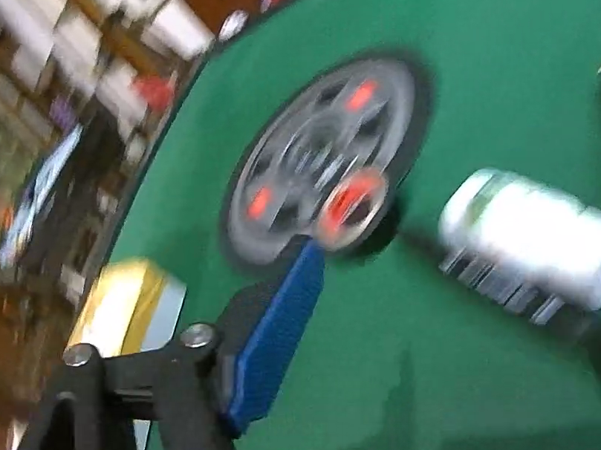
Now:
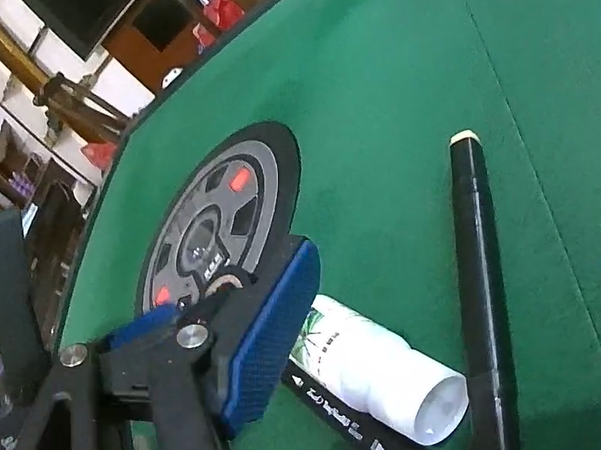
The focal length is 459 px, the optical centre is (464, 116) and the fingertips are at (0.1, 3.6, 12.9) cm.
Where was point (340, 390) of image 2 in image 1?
[506, 263]
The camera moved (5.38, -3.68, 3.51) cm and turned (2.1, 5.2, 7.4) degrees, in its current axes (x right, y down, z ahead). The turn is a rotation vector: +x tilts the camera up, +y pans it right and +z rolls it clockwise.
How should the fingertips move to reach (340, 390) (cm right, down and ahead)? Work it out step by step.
In image 1: (506, 263)
Lens distortion: too large to triangulate
Estimated depth ≈ 13.5 cm
Right of the camera ≈ -4.3 cm
Down from the camera ≈ 9.5 cm
Offset = (right, down, depth) − fingertips = (-4.3, 9.5, 13.5) − (0.1, 3.6, 12.9) = (-4.4, 5.9, 0.6) cm
Between the fingers? no
